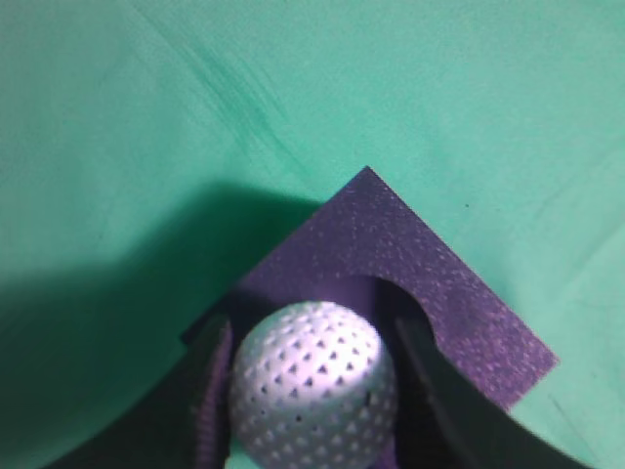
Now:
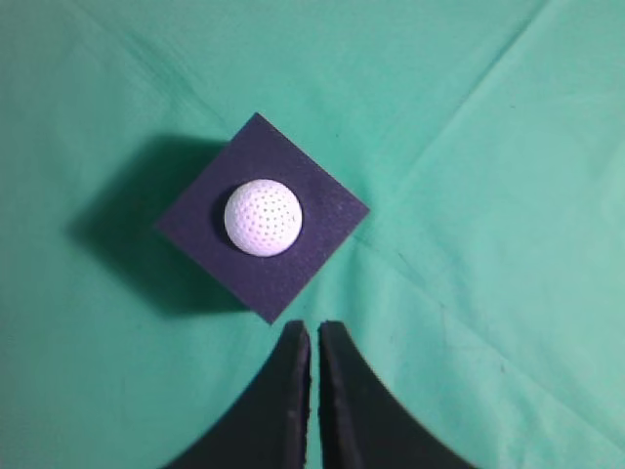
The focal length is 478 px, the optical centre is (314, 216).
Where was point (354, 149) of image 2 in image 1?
[493, 228]
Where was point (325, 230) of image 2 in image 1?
[471, 383]
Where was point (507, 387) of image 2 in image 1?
out of view
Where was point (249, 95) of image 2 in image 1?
[345, 138]
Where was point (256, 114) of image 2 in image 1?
[367, 170]
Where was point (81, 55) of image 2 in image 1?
[133, 71]
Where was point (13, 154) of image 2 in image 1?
[28, 191]
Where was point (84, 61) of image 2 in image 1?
[136, 78]
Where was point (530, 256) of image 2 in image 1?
out of view
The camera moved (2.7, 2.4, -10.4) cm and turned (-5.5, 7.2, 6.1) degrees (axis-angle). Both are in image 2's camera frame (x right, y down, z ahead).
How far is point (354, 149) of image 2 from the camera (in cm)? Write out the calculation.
Match in image 1: (493, 228)
Lens distortion: small
Corrected for the turn = (493, 228) rotated by (5.5, -7.2, -6.1) degrees = (426, 167)
Shift in x = 426 - 354 = 72 px
Pixels from centre = 426 - 314 = 112 px
Depth = (focal length · move right - pixels from centre · move ahead) / shift = (478 · 2.7 - 112 · (-10.4)) / 72 = (1290.6 - (-1164.8)) / 72 = 2455.4 / 72 = 34.1 cm
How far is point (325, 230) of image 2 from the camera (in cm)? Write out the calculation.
Match in image 1: (471, 383)
Lens distortion: small
Corrected for the turn = (471, 383) rotated by (5.5, -7.2, -6.1) degrees = (417, 315)
Shift in x = 417 - 325 = 92 px
Pixels from centre = 417 - 314 = 103 px
Depth = (focal length · move right - pixels from centre · move ahead) / shift = (478 · 2.7 - 103 · (-10.4)) / 92 = (1290.6 - (-1071.2)) / 92 = 2361.8 / 92 = 25.7 cm
